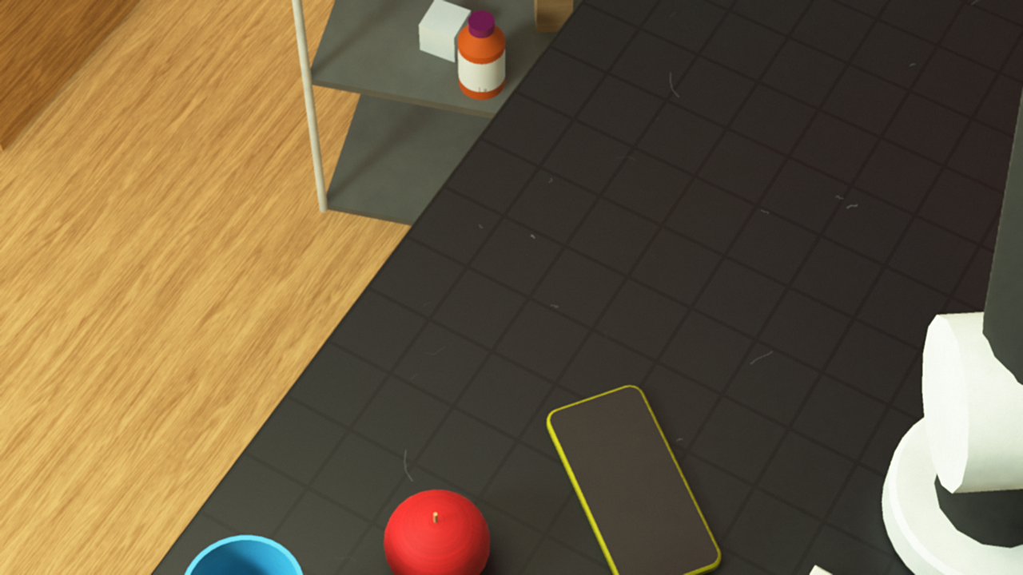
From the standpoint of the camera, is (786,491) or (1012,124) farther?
(1012,124)

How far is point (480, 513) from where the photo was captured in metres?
1.326

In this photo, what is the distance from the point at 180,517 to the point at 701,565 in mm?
1155

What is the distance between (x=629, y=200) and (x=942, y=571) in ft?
1.206

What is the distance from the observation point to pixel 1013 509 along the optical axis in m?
1.276

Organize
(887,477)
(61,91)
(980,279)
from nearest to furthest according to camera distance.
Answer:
(887,477) → (980,279) → (61,91)

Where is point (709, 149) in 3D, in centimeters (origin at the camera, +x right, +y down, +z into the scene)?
(14.9, -10.4, 153.6)

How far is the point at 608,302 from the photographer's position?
57.58 inches

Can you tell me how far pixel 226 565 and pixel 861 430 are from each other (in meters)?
0.447

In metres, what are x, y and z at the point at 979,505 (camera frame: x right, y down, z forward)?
(0.296, 0.138, 1.290)

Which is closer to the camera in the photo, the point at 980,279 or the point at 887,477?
the point at 887,477

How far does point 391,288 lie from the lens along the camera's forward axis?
146.8cm

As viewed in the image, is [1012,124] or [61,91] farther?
[61,91]

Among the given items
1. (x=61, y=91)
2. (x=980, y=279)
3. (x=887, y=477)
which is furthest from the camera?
(x=61, y=91)

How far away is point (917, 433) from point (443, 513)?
0.325 meters

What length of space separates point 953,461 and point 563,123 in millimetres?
457

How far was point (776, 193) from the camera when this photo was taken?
151.4cm

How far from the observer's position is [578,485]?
4.510 ft

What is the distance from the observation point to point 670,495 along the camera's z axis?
1.371 meters

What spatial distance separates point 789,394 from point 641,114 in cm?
26.2

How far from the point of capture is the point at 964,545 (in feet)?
4.338

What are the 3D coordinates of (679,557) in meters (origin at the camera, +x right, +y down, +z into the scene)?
(0.111, 0.178, 1.346)

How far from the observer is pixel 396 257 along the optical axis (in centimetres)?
148.2
